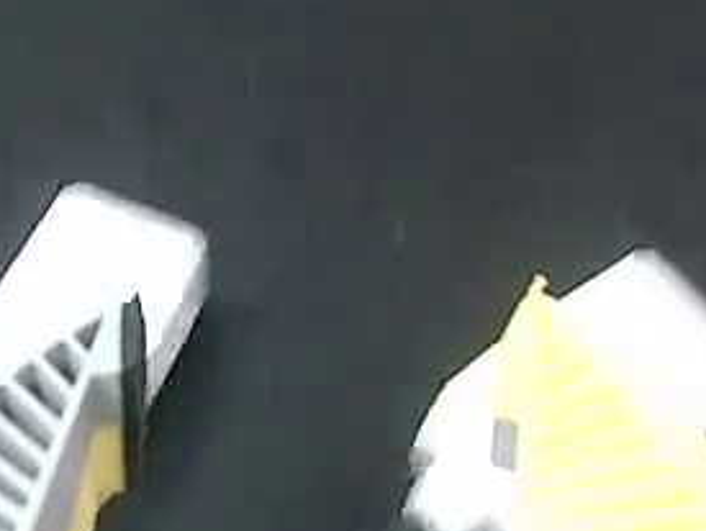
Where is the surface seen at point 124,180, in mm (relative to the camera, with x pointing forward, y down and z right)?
(235, -17, -46)

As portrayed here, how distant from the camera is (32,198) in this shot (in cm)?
23.0

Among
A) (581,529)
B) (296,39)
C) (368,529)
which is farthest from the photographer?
(296,39)

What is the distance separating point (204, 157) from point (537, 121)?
7.2 centimetres

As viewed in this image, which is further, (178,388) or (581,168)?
(581,168)

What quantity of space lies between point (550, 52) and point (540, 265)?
0.184ft

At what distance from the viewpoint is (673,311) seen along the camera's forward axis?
0.20 m

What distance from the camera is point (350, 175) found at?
0.24 m

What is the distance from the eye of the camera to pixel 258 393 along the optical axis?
215mm

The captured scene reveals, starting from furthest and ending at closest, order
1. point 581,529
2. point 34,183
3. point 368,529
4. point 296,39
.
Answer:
point 296,39 → point 34,183 → point 368,529 → point 581,529

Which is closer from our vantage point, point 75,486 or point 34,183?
point 75,486

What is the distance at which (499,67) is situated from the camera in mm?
262

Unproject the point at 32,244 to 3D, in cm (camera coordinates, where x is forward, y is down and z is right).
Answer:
(20.5, -0.3, -5.7)

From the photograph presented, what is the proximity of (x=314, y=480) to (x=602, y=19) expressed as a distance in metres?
0.13

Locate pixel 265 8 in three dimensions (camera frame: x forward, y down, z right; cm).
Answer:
(26.3, -5.9, -1.9)

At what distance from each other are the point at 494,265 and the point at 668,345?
4.5 cm

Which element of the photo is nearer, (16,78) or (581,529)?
(581,529)

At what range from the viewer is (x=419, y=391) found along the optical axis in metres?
0.22

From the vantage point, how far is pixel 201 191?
236 mm

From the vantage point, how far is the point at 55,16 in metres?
0.26

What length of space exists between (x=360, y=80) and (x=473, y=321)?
0.201ft

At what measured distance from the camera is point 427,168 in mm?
246

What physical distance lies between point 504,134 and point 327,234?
1.83 inches
